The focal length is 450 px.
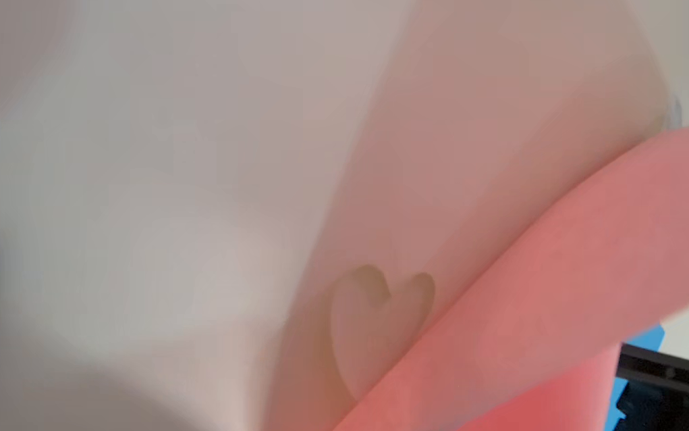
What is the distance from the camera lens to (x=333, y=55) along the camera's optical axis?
0.251 ft

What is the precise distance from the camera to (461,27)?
0.09 m

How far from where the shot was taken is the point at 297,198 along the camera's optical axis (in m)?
0.08

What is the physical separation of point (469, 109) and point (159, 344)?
0.08 m

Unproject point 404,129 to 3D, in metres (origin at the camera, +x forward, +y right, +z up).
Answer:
(0.091, 0.012, 0.016)

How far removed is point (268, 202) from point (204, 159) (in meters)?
0.01

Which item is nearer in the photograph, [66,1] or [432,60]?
[66,1]

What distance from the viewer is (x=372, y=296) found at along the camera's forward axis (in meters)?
0.10

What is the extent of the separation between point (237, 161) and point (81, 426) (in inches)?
1.77

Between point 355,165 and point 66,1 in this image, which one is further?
point 355,165

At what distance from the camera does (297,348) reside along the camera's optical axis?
3.65 inches

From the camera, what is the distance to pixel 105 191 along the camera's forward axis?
6.3 centimetres

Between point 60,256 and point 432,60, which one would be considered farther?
point 432,60

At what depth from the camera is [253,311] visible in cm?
8.3

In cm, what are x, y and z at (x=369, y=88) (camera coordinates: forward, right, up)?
(8.3, 0.5, 2.1)

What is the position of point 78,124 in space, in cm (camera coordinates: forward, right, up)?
(5.9, -3.2, 1.0)

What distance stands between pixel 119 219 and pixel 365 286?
0.169 ft

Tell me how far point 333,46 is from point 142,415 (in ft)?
0.21

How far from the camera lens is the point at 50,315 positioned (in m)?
0.06

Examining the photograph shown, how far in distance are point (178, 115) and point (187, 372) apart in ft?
0.13

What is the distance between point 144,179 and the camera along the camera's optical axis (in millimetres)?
65
